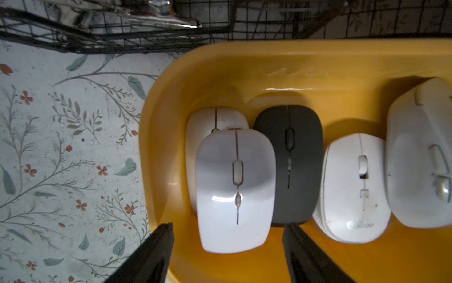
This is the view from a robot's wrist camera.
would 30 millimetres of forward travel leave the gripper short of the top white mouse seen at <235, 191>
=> No.
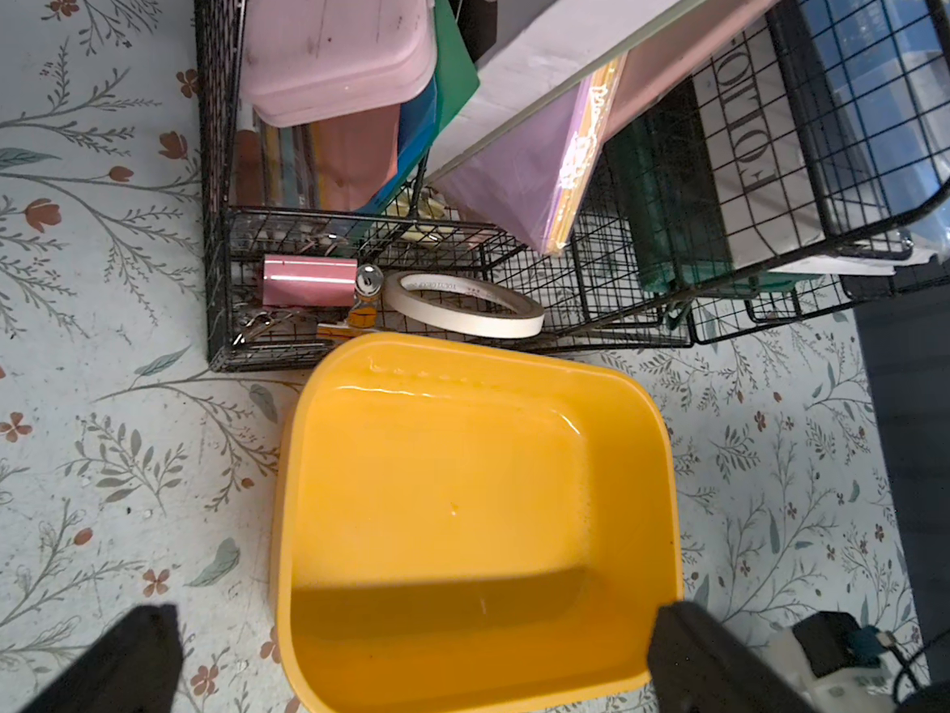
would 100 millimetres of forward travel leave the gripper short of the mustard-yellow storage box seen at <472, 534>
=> Yes.
